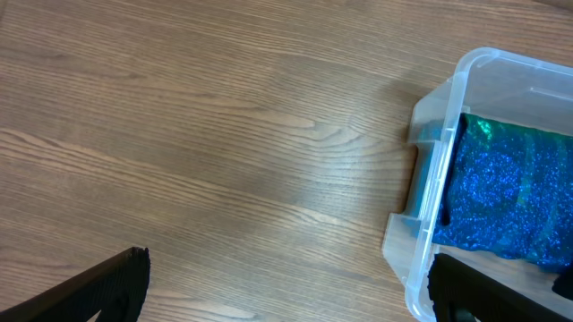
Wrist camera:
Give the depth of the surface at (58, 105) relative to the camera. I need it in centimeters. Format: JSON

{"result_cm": 41.7}

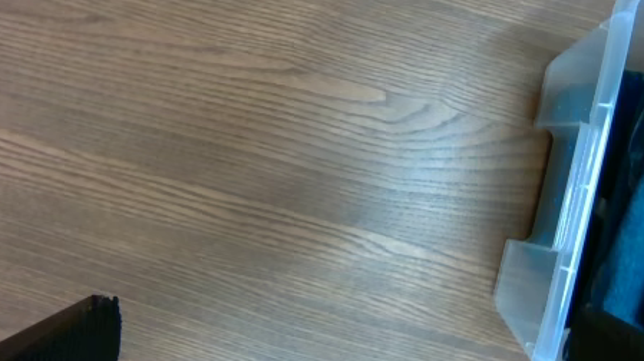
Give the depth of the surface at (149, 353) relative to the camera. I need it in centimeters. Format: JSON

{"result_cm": 42.6}

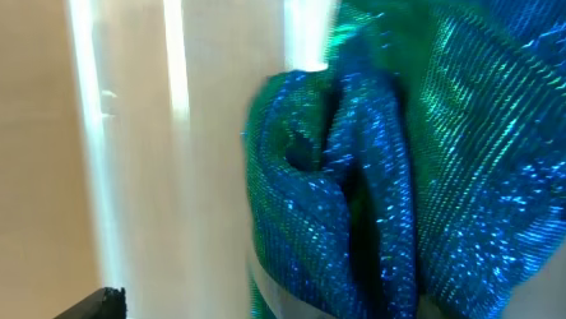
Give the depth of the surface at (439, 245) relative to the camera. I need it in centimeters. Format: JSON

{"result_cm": 10.2}

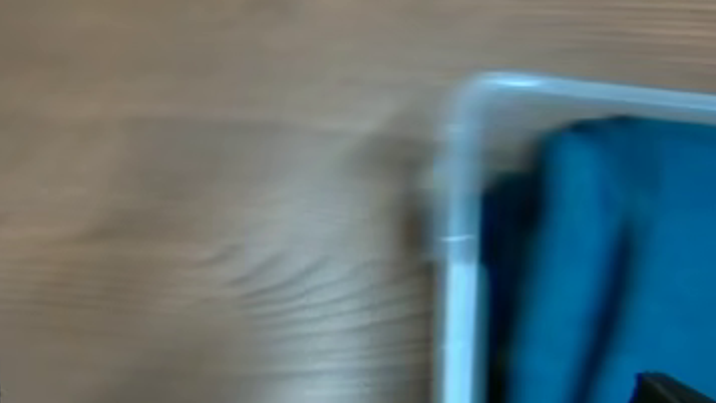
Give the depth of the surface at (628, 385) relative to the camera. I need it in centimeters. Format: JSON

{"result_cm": 30.9}

